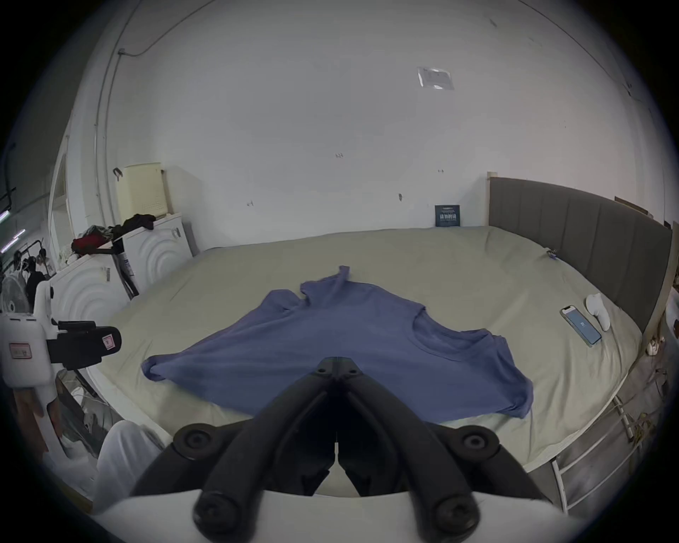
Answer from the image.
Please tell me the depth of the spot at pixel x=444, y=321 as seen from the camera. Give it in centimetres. Close to 38.8 cm.
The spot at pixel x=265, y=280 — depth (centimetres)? About 68.5 cm from the camera.
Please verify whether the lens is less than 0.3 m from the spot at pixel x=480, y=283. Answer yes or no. No.
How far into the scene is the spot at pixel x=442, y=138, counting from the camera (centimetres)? It's roughly 93.2 cm from the lens.
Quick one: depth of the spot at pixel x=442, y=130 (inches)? It's roughly 35.8 in from the lens.
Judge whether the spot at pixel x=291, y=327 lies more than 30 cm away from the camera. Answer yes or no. Yes.
